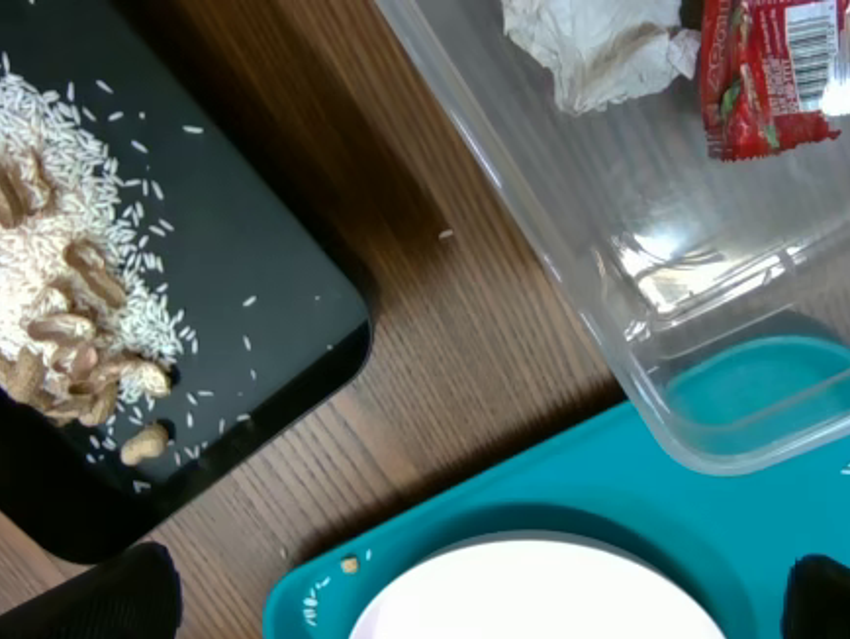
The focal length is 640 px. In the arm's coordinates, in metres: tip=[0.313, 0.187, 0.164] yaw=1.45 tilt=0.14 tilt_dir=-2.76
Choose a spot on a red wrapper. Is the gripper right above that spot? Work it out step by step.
Red wrapper: pixel (770, 55)
Where the gripper would land: (511, 300)
Offset right in the picture ≈ 0.079 m
Offset up in the picture ≈ 0.088 m
Picture right, in the arm's axes = (cos(yaw), sin(yaw)) = (cos(1.45), sin(1.45)) = (0.121, 0.993)
Picture up, in the arm's axes = (-sin(yaw), cos(yaw)) = (-0.993, 0.121)
Move = offset right × picture right + offset up × picture up = 0.079 × (0.121, 0.993) + 0.088 × (-0.993, 0.121) = (-0.078, 0.089) m
Target = tip + move = (0.313, 0.187) + (-0.078, 0.089) = (0.235, 0.276) m
Distance to move = √((-0.078)² + 0.089²) = 0.118 m
Lined up (within 0.02 m)? 0.118 ≥ 0.02, so no
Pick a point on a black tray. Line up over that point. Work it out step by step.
Black tray: pixel (239, 253)
Where the gripper would land: (511, 300)
Offset right in the picture ≈ -0.111 m
Offset up in the picture ≈ 0.017 m
Picture right, in the arm's axes = (cos(yaw), sin(yaw)) = (cos(1.45), sin(1.45)) = (0.121, 0.993)
Picture up, in the arm's axes = (-sin(yaw), cos(yaw)) = (-0.993, 0.121)
Move = offset right × picture right + offset up × picture up = -0.111 × (0.121, 0.993) + 0.017 × (-0.993, 0.121) = (-0.030, -0.108) m
Target = tip + move = (0.313, 0.187) + (-0.030, -0.108) = (0.283, 0.079) m
Distance to move = √((-0.030)² + (-0.108)²) = 0.112 m
Lined up to begin with (within 0.02 m)? 0.112 ≥ 0.02, so no
